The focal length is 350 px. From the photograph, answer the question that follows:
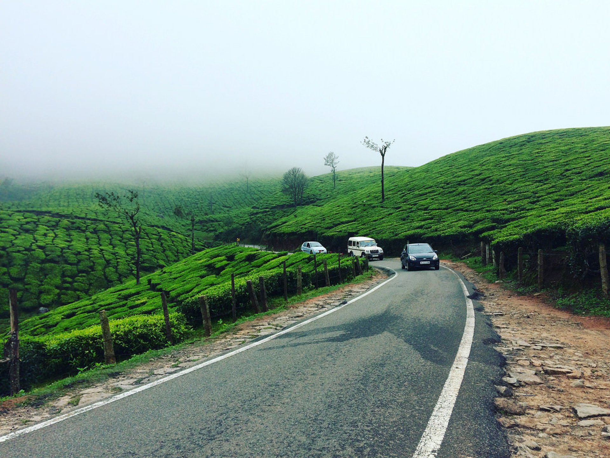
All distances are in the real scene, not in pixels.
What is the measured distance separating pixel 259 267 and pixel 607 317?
1059 inches

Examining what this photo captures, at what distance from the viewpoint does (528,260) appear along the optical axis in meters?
14.7

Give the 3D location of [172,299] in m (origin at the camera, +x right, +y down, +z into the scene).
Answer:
(-11.77, 6.24, 31.34)

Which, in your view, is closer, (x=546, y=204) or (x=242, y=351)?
(x=242, y=351)

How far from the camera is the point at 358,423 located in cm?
363

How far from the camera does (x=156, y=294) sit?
124 ft

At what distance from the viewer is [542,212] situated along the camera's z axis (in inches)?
1232

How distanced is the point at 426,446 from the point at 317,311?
309 inches

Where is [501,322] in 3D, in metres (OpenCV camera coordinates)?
(4.86, 2.30, 8.69)

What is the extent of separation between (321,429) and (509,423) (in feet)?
6.50

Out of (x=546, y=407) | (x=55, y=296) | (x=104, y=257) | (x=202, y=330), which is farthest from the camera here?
(x=104, y=257)

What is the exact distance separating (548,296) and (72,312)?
48204 mm

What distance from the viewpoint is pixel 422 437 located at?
10.9 ft

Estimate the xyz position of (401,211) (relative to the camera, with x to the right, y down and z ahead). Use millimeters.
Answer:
(15965, -2972, 58219)

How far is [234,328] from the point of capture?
948 cm

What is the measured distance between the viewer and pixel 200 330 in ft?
41.2

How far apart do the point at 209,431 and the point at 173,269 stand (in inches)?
2211

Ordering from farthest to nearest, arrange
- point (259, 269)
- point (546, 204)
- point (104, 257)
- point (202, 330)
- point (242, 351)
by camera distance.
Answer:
point (104, 257) > point (546, 204) > point (259, 269) > point (202, 330) > point (242, 351)

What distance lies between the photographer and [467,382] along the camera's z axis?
4.72 metres

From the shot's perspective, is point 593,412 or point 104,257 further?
point 104,257

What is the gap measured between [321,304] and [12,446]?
9451 millimetres

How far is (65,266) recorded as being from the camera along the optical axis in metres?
71.5
